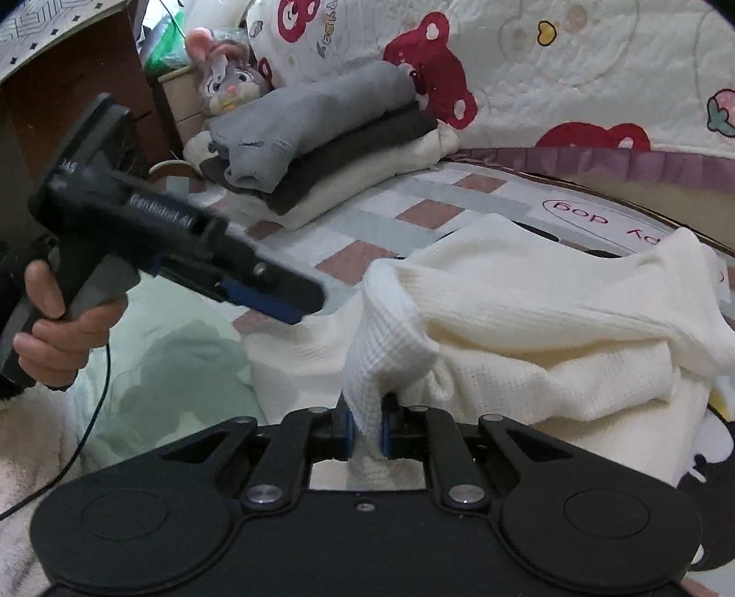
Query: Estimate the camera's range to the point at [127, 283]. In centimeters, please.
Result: Close to 14.6 centimeters.
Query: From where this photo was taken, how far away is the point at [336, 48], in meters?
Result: Approximately 0.641 meters.
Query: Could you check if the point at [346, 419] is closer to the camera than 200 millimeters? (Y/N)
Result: Y
